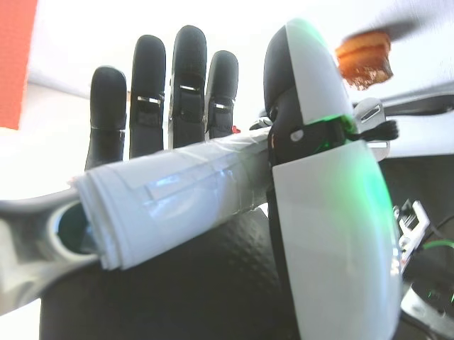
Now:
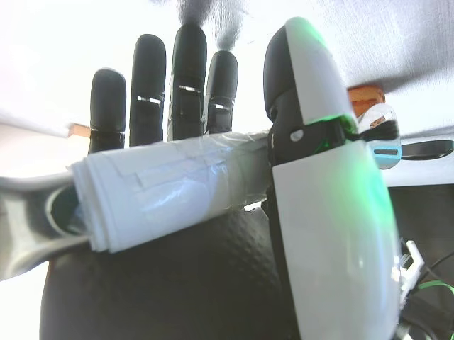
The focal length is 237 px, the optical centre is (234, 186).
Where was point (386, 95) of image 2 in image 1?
[392, 42]
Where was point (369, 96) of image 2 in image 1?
[377, 42]
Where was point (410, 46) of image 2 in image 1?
out of view
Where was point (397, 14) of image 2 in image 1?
out of view
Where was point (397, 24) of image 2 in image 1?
out of view
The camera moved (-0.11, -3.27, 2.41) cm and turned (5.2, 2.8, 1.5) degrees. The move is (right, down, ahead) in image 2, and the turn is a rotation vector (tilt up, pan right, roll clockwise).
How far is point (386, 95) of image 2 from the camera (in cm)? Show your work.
Match in image 1: (392, 42)
Lens distortion: too large to triangulate
Depth by eye ≈ 18.8 cm
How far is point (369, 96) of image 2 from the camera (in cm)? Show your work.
Match in image 1: (377, 42)
Lens distortion: too large to triangulate
Depth by eye ≈ 17.8 cm
